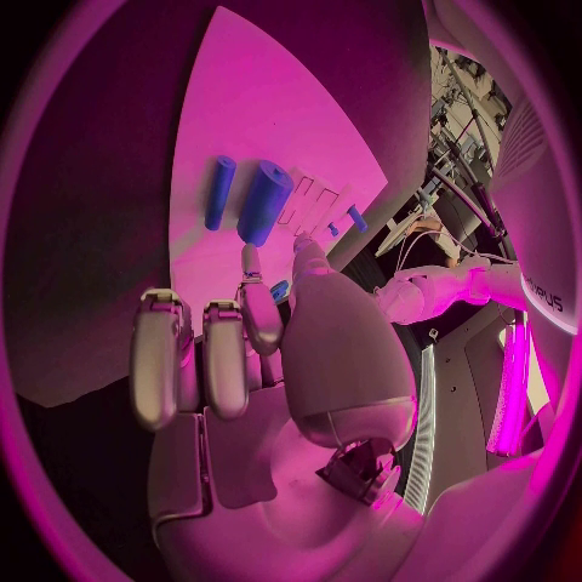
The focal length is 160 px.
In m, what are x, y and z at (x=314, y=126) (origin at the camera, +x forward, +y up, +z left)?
(0.118, 0.119, -0.025)

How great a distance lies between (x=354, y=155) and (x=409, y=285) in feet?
0.930

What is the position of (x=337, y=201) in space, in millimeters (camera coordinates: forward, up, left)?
(236, 112, -81)

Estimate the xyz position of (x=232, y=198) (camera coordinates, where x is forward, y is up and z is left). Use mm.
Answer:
(133, 67, 49)

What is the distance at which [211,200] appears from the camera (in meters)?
0.109

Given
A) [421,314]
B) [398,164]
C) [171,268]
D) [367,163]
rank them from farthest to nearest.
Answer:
[421,314], [398,164], [367,163], [171,268]

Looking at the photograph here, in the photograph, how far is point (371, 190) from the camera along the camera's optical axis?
0.287 meters

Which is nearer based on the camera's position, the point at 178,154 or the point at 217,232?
the point at 178,154

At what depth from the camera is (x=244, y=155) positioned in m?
0.108

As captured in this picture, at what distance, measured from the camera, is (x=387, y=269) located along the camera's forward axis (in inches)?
90.86

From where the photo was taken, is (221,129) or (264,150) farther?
(264,150)

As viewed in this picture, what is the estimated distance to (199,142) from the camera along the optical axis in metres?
0.081

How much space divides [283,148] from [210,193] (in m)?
0.069

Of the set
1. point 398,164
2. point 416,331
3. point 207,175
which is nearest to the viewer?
point 207,175

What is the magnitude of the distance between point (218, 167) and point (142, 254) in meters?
0.095

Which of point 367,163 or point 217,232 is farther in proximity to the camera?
point 367,163

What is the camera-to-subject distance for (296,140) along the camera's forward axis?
0.121m

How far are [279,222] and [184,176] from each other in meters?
0.113

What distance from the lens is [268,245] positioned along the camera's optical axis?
0.233 meters

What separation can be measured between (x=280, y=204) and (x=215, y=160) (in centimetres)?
5.8

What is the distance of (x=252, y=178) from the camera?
0.130 m

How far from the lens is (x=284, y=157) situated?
13.0 cm

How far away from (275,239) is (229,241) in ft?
0.246
